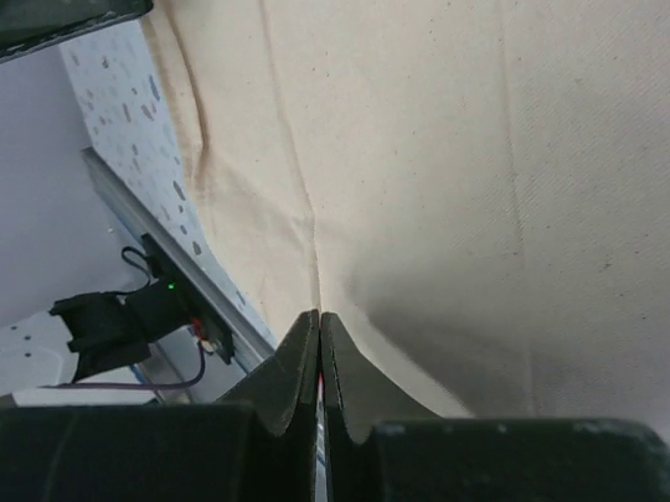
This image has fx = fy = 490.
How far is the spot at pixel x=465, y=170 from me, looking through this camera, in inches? 5.0 in
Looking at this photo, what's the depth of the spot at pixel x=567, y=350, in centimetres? 11.9 cm
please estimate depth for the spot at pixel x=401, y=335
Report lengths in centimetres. 16.4 cm
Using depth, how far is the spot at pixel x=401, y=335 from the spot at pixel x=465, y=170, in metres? 0.062 m
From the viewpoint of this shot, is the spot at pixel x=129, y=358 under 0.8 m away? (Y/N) Y
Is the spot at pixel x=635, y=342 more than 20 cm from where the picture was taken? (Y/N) N
